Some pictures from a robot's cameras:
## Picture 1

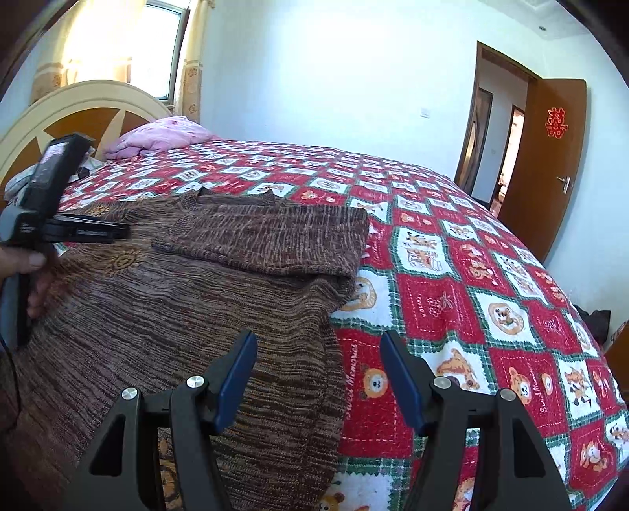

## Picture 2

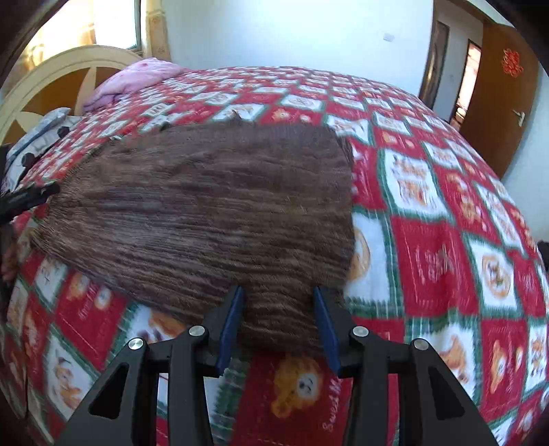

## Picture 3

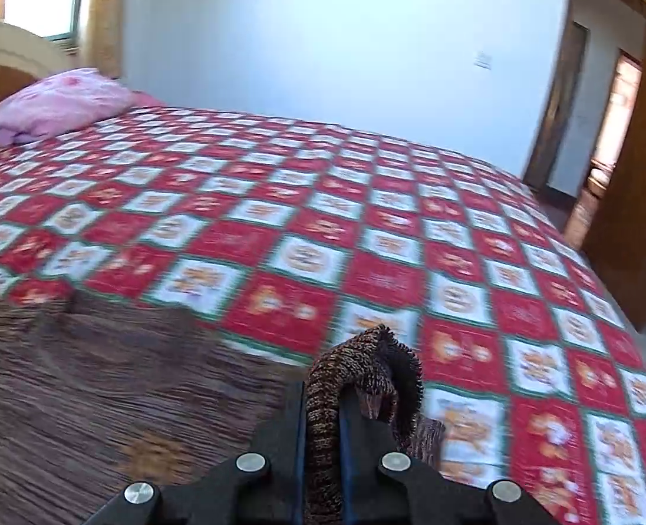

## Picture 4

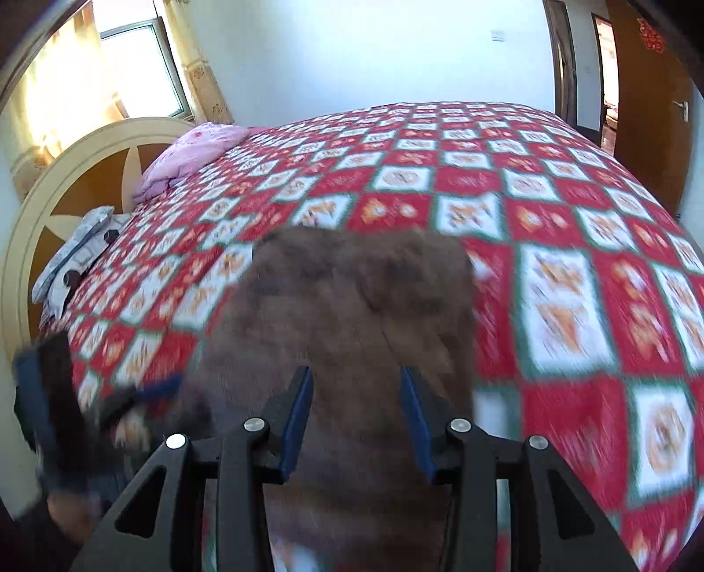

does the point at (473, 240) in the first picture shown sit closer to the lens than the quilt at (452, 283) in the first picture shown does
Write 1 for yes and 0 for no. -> 0
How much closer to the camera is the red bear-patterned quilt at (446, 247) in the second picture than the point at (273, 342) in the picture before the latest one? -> 173 millimetres
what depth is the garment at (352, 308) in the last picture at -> ~196 millimetres
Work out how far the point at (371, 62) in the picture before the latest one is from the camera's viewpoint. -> ~1811 millimetres
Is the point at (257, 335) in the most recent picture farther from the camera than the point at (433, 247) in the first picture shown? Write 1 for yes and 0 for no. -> 0
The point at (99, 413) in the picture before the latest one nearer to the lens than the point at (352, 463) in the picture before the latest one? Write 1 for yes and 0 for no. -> 0
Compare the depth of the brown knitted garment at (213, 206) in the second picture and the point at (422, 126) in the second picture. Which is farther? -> The point at (422, 126) in the second picture
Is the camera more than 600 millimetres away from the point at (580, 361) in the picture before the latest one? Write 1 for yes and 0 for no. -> 0
